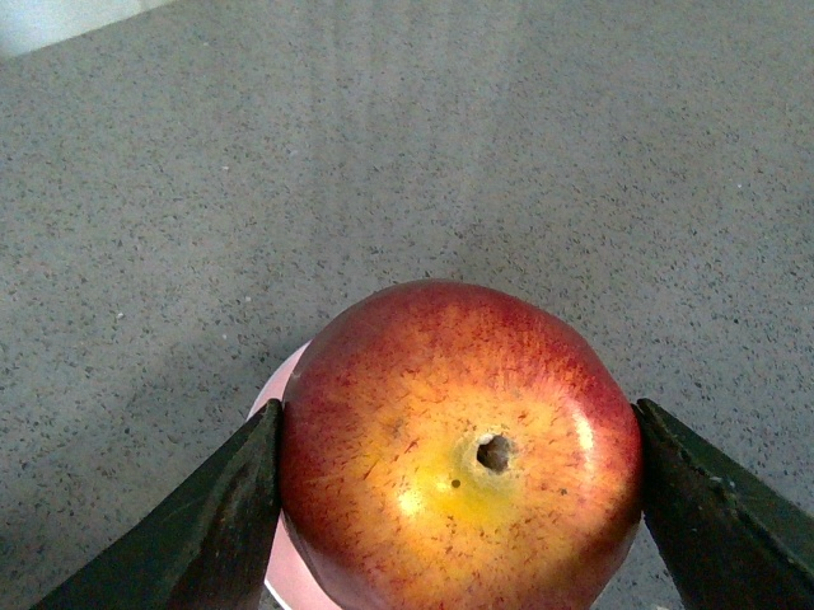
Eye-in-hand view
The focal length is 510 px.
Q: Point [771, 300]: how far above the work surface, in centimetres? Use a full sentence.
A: Relative to the work surface, the height of point [771, 300] is 0.0 cm.
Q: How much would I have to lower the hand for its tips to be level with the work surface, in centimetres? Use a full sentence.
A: The tool tip's height over the work surface is 12.7 cm.
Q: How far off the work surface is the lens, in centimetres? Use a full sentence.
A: The lens's height over the work surface is 22.3 cm.
